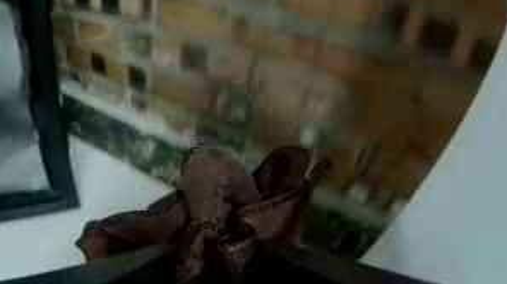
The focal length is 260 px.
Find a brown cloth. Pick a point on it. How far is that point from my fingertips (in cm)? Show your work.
Where the fingertips would meet: pixel (205, 235), depth: about 10.7 cm
Brown cloth: pixel (223, 207), depth: about 9.8 cm
Forward = object depth - fingertip depth = 9.8 - 10.7 = -0.9 cm
Right of the fingertips: about 0.8 cm
Down from the fingertips: about -1.6 cm
Straight-line distance = sqrt(forward^2 + right^2 + down^2) = sqrt((-0.9)^2 + 0.8^2 + (-1.6)^2) = 2.0 cm
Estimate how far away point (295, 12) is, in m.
0.288
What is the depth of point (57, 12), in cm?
45.3
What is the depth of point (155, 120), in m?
0.455
